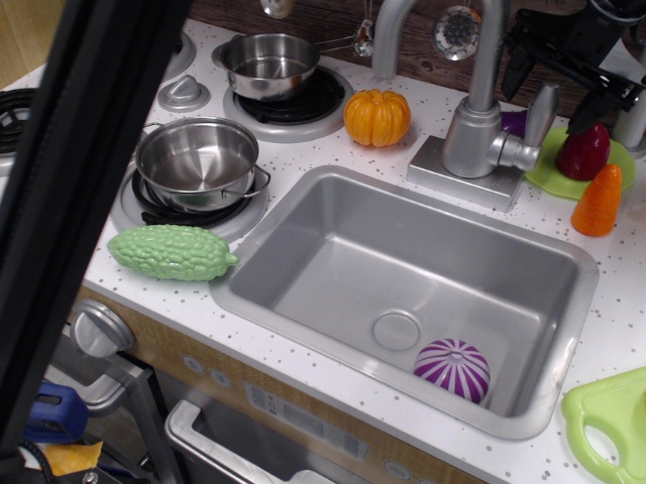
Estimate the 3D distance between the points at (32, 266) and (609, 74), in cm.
41.1
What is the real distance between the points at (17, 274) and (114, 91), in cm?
5.5
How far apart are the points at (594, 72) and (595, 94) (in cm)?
1.8
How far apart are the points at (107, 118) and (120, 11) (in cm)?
2.7
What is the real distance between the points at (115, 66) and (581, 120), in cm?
39.4
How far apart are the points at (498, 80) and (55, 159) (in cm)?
38.6
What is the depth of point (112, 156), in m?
0.163
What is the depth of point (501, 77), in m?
0.462
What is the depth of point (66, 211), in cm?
16.2
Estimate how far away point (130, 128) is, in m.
0.162
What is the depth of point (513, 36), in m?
0.438
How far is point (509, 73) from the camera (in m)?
0.454
